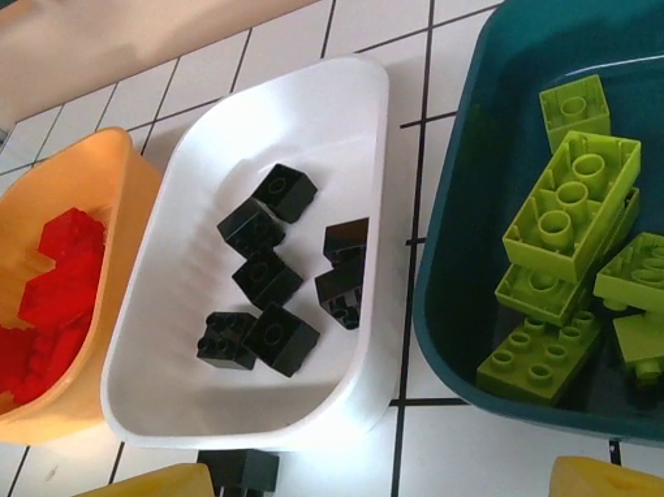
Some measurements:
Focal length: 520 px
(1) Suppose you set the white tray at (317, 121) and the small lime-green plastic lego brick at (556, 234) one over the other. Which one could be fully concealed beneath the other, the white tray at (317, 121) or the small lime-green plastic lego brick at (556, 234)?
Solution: the small lime-green plastic lego brick
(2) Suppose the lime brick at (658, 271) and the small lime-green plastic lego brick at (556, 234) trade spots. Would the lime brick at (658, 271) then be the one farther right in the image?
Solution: no
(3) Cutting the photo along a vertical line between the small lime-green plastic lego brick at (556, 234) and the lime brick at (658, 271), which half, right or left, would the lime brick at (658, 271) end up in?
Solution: right
